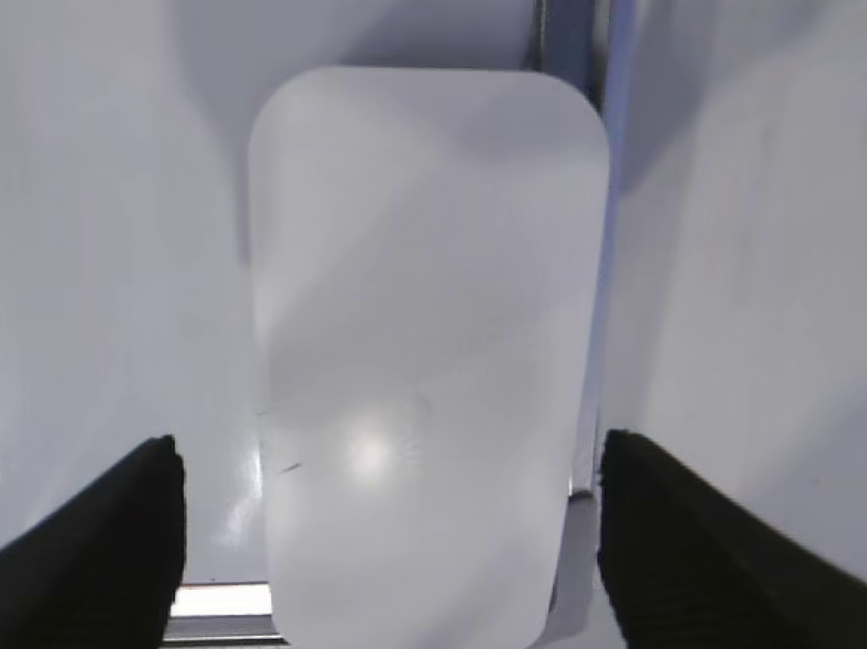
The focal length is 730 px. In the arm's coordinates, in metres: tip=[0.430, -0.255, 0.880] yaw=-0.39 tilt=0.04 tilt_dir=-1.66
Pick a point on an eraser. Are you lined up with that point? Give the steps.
Eraser: pixel (423, 356)
Spot straight below the gripper: (386, 420)
Offset right in the image ≈ 0.008 m
Offset up in the image ≈ 0.013 m
Image right, in the arm's axes = (cos(yaw), sin(yaw)) = (cos(-0.39), sin(-0.39)) = (0.925, -0.380)
Image up, in the arm's axes = (-sin(yaw), cos(yaw)) = (0.380, 0.925)
Move = offset right · image right + offset up · image up = 0.008 · (0.925, -0.380) + 0.013 · (0.380, 0.925) = (0.012, 0.009) m
New position = tip + move = (0.430, -0.255) + (0.012, 0.009) = (0.442, -0.246) m
Distance to move = √(0.012² + 0.009²) = 0.015 m
Lined up (within 0.02 m)? 0.015 < 0.02, so yes
